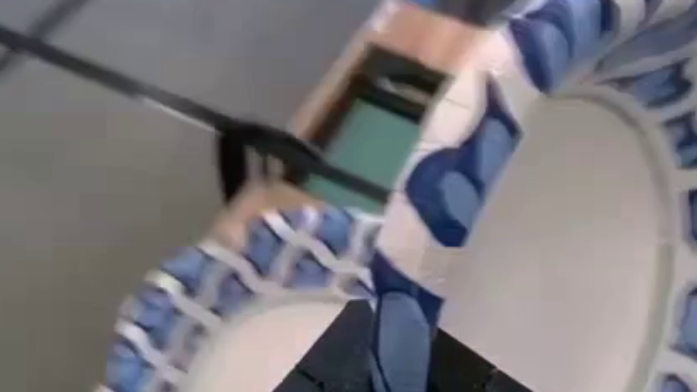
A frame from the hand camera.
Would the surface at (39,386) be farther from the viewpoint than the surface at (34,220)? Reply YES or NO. NO.
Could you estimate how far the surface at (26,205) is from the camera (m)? 1.28
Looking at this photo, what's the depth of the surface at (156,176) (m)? 1.38
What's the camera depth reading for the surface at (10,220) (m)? 1.25
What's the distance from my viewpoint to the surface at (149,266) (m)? 1.21
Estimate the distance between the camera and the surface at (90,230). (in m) 1.26
